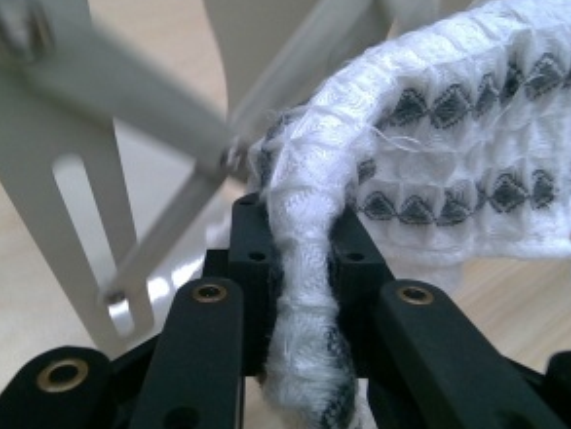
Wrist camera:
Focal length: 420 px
Seen from the camera, the grey folding scissor rack at 75,158 lies at a depth of 8.4 centimeters.
Point 408,359 is at a depth of 6.2 centimeters.
Of point 546,133 and point 332,231, the camera is farther from point 546,133.
Of point 24,92 and point 418,155, the one farther from the camera is point 418,155.
The depth at point 451,236 is 12.7 centimeters.
Relative to the camera, point 464,201 sits at a depth of 11.9 centimeters.
